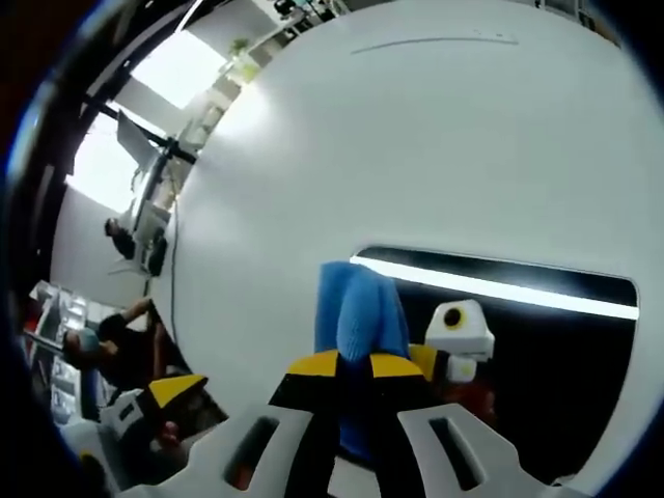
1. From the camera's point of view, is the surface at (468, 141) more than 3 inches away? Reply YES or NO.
YES
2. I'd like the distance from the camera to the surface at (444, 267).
12 centimetres
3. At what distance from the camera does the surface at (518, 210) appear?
11 centimetres
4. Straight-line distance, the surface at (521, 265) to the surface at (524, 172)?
7 centimetres
